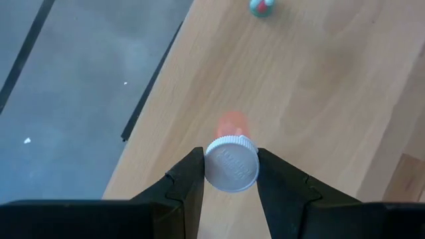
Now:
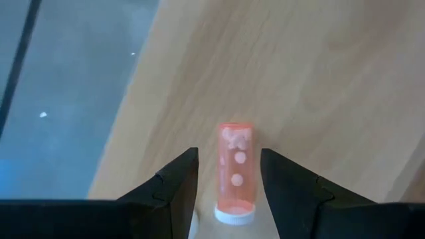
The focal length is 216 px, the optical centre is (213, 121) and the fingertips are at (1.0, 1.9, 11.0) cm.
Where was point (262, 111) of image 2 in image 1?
[253, 132]
